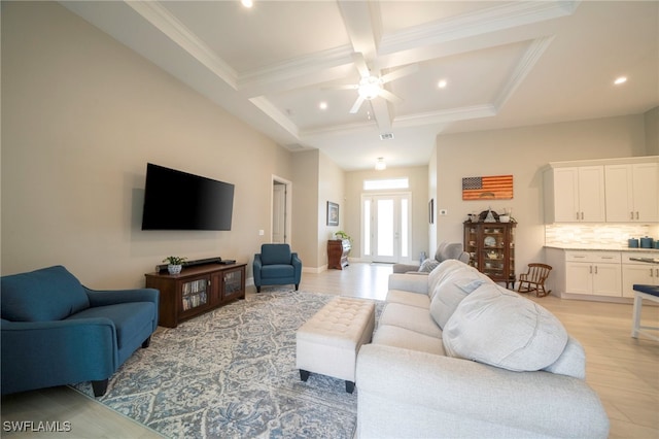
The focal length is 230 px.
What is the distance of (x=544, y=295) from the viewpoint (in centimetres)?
417

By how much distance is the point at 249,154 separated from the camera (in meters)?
4.68

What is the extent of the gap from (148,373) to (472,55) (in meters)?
4.78

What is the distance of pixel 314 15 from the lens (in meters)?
2.41

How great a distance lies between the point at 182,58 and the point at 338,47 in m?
1.91

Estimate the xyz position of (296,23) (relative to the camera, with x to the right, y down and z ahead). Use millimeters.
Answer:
(-362, -2123, 2500)

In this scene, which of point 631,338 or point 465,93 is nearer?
point 631,338

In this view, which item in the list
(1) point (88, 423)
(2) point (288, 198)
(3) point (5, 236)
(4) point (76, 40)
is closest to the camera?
(1) point (88, 423)

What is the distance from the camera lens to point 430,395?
93 centimetres

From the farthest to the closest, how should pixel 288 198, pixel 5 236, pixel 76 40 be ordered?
pixel 288 198, pixel 76 40, pixel 5 236

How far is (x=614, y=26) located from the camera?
2.33 m

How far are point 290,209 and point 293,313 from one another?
339 centimetres

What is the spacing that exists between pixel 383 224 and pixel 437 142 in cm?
340

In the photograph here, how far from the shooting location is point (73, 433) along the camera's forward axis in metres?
1.33

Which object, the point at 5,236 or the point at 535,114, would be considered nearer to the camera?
the point at 5,236

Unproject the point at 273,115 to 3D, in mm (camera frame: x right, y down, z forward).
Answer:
(-1051, -1937, 4324)

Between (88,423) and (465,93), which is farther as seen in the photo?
(465,93)

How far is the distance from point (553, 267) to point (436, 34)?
4405mm

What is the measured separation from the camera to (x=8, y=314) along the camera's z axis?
1543mm

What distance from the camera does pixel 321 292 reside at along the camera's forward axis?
4.23 meters

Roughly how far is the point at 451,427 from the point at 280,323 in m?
2.23

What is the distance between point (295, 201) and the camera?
20.2 ft

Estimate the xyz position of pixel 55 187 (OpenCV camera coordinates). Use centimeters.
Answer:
(-256, -30, 215)
